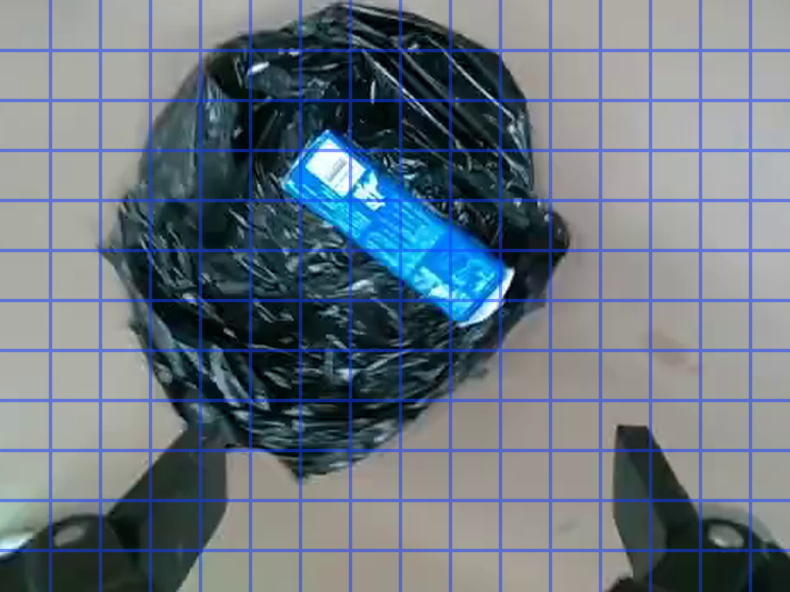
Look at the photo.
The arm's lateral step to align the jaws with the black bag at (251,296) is 17.5 cm to the left.
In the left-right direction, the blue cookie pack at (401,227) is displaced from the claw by 3.9 cm to the left.
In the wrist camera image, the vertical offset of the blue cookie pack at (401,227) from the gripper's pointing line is 0.3 cm up.
